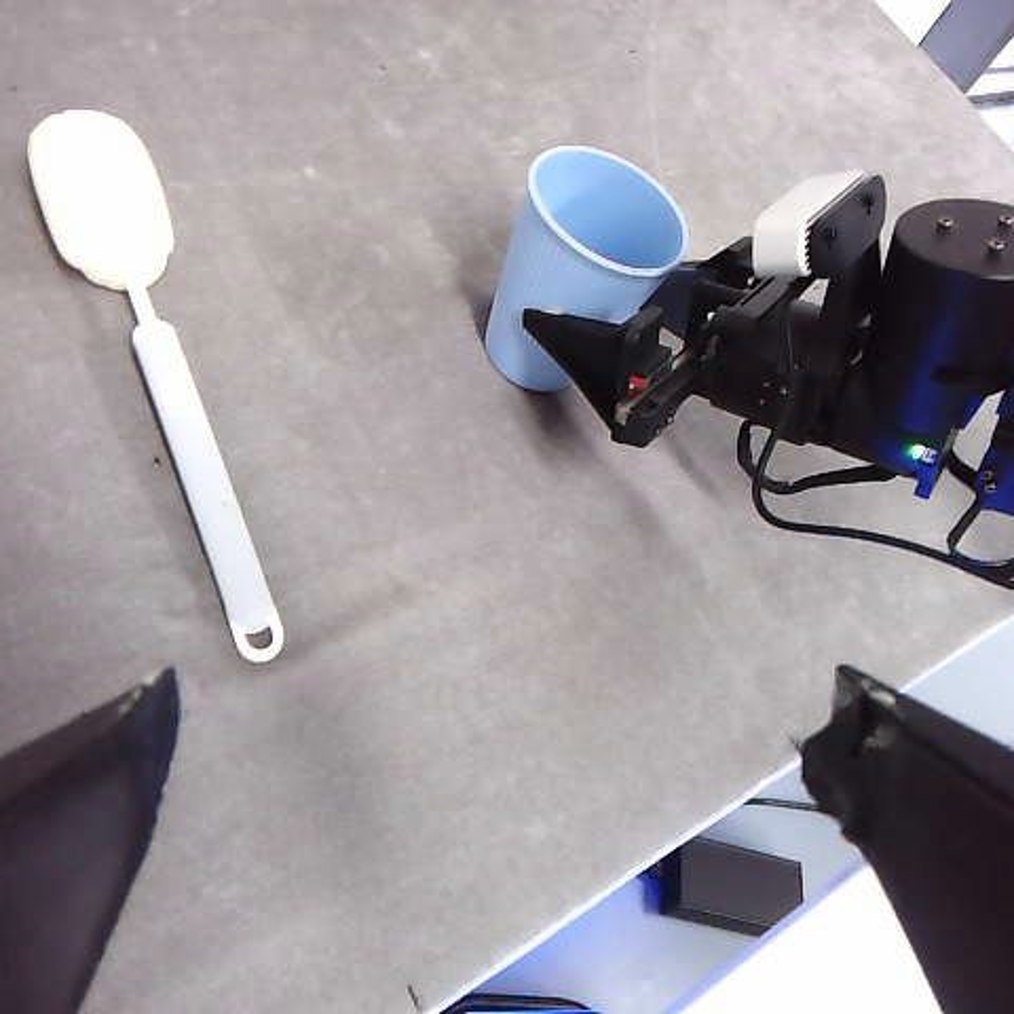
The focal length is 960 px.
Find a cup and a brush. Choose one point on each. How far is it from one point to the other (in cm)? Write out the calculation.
Cup: pixel (579, 265), depth ≈ 43.2 cm
Brush: pixel (163, 379), depth ≈ 42.4 cm
Offset across the image ≈ 19.1 cm
Depth offset = 43.2 − 42.4 = 0.8 cm
Distance = √(offset across the image² + depth offset²) = √(19.1² + 0.8²) = 19.1 cm
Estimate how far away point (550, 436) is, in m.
0.517
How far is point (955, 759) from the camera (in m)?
0.101
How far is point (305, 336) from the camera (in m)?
0.492
